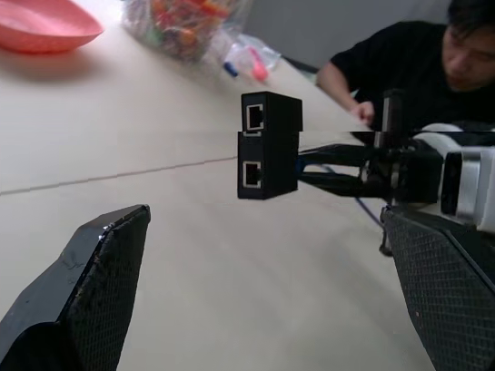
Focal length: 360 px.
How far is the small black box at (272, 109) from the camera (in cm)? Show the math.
Physical size ≈ 2.0 cm
Edge pixels: (272, 92), (272, 131)
Size in pixels = 131 - 92 = 39 px
Depth = focal length × physical size / size in pixels = 360 × 2.0 / 39 = 18.5 cm
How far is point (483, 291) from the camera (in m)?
0.062
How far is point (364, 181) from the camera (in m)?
0.251
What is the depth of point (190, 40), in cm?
50.6
